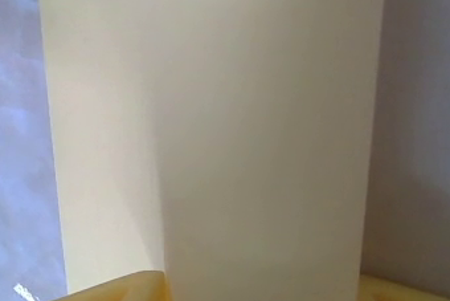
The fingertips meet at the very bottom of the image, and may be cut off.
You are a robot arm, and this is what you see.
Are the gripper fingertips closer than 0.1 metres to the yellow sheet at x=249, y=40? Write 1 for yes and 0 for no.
1

